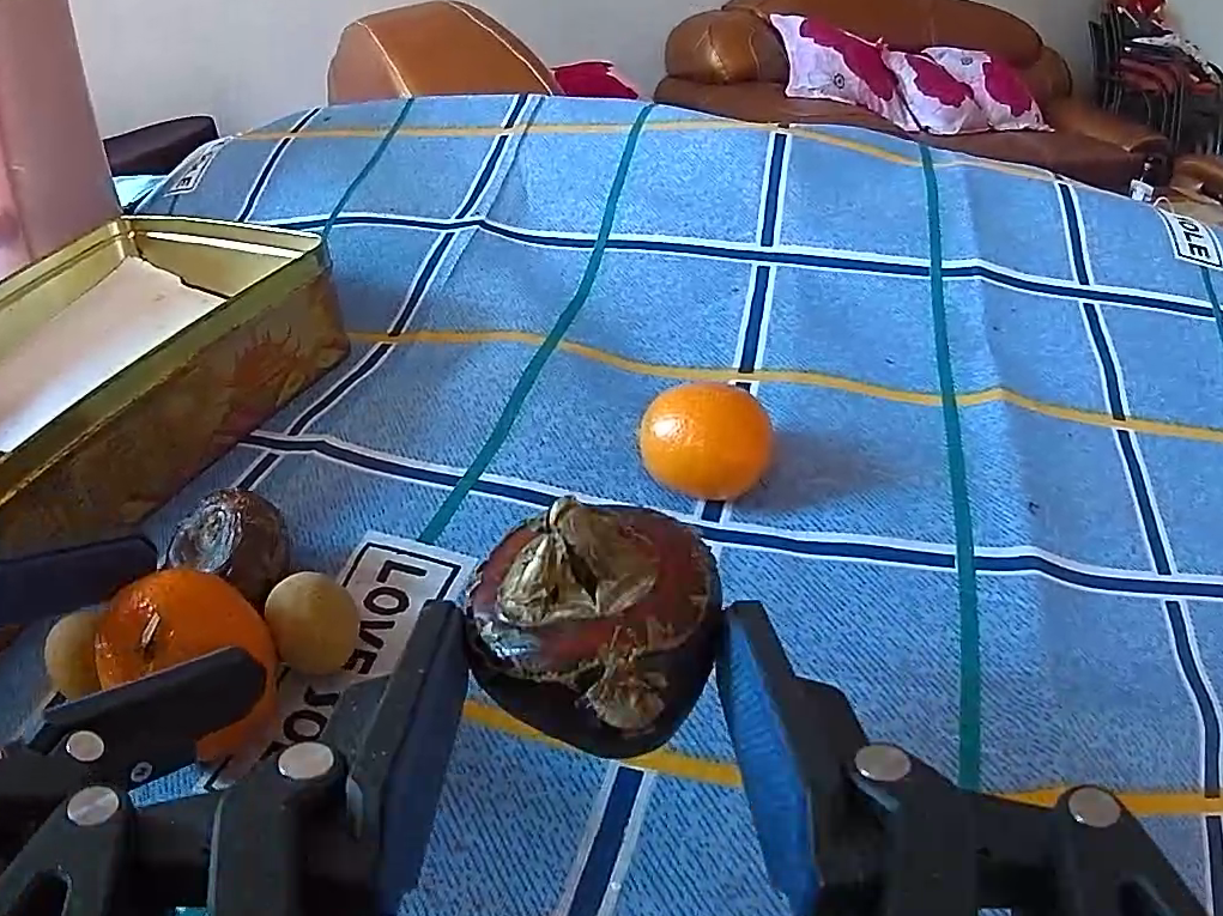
From the camera's spot, on which side of the pink kettle should I tell someone to look for the orange at (701, 435), left or right?
right
Suppose the pink kettle stays put and the orange at (701, 435) is blown toward it. Would the orange at (701, 435) drift to the right in the photo?
no
If someone denied that the pink kettle is farther from the camera than the orange at (701, 435), would they be right or wrong?
wrong
In a depth visualization where nearer surfaces are drawn brighter, which would appear brighter, the pink kettle or the orange at (701, 435)?
the orange
